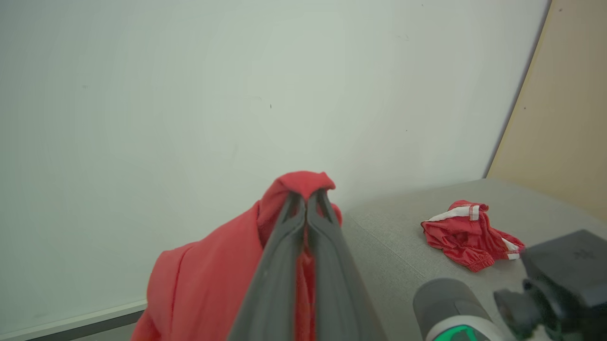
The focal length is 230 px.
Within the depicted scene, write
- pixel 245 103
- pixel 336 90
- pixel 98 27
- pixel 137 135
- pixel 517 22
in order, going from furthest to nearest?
pixel 517 22
pixel 336 90
pixel 245 103
pixel 137 135
pixel 98 27

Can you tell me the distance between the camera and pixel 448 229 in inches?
19.53

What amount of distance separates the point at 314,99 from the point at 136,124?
1.402ft

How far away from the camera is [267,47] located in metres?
0.521

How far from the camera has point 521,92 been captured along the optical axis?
3.422 feet

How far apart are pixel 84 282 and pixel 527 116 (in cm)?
175.9

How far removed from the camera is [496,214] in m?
0.694

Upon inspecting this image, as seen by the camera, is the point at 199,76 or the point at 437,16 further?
the point at 437,16

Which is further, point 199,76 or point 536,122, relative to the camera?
point 536,122

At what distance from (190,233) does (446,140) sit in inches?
42.62

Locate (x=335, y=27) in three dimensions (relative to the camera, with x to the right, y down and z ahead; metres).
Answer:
(0.077, -0.399, 0.577)

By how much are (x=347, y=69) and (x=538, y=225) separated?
0.743m

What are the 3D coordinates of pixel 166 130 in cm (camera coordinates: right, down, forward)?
(-30.2, -11.0, 48.7)

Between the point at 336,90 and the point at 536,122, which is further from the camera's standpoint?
the point at 536,122

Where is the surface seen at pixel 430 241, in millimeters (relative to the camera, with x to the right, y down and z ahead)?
(293, 141, 525)

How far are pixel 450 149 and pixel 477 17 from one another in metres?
0.534

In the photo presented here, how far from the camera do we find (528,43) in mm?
1039

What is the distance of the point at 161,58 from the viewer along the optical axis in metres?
0.435

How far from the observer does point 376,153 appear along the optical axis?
83.2 cm

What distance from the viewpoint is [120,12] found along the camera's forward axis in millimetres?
378

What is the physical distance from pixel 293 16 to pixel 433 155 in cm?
82.9

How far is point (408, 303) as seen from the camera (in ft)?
1.566

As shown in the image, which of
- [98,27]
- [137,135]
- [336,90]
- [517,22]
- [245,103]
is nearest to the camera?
[98,27]
